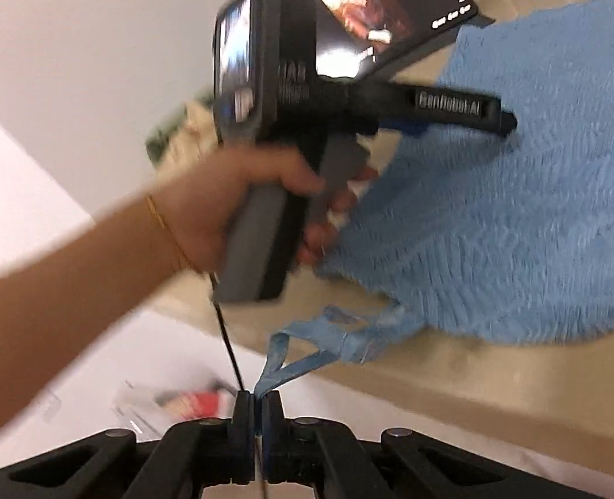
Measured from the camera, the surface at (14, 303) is 18.9 cm away.
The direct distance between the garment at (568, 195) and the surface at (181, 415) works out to 113.4 cm.
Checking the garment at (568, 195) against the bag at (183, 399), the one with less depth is the garment.
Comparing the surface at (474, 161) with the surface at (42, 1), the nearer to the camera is the surface at (474, 161).
